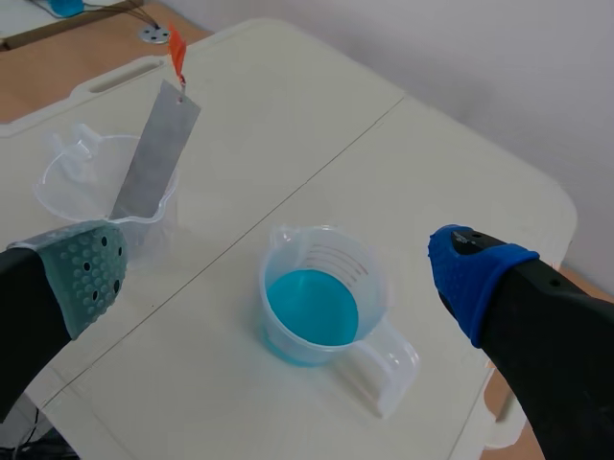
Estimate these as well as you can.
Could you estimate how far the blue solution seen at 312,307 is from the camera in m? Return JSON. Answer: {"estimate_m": 0.325}
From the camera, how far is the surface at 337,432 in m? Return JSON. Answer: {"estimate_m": 0.294}
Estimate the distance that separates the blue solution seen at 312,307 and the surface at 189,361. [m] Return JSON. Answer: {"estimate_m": 0.110}
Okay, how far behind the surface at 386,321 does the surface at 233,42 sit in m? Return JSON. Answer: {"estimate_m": 0.273}
